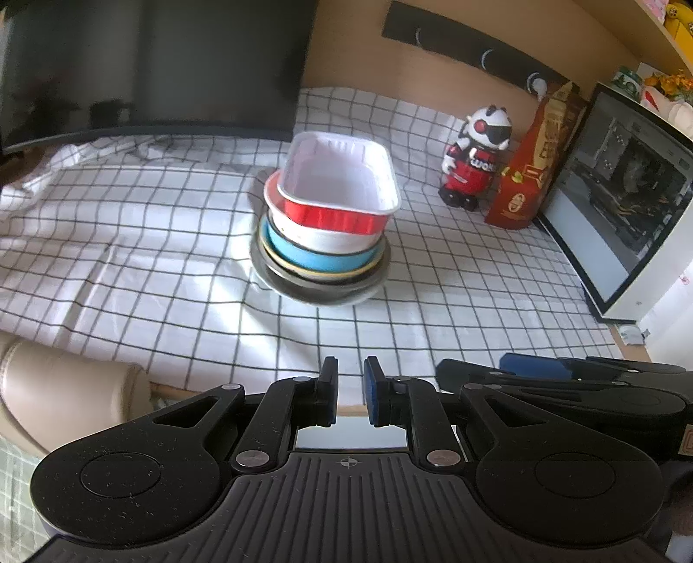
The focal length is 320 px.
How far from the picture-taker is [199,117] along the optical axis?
466mm

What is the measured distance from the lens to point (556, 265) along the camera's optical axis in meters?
0.630

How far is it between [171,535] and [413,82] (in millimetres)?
748

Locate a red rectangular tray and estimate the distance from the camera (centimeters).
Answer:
(338, 190), 36.3 centimeters

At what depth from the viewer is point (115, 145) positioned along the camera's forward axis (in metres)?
0.494

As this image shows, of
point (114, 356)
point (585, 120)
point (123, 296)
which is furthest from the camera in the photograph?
point (585, 120)

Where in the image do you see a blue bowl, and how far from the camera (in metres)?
(311, 257), 0.338 metres

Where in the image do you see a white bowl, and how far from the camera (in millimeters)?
[324, 235], 317 millimeters

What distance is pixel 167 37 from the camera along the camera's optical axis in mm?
351

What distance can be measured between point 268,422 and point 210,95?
1.837 feet

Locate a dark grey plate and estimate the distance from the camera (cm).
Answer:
(321, 288), 34.6 cm

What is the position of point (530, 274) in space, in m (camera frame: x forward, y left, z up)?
(0.577, -0.368, 0.024)

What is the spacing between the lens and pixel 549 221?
694mm

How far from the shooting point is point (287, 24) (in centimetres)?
37.8

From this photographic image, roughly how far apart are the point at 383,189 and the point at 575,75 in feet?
2.260

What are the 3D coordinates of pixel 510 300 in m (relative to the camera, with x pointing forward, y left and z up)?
(0.508, -0.282, -0.025)

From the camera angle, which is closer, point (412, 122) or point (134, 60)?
point (134, 60)

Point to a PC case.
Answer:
(624, 190)

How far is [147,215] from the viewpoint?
1.354 ft

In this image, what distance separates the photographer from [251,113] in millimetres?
477

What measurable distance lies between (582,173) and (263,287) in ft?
2.411

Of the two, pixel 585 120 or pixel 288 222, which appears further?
pixel 585 120
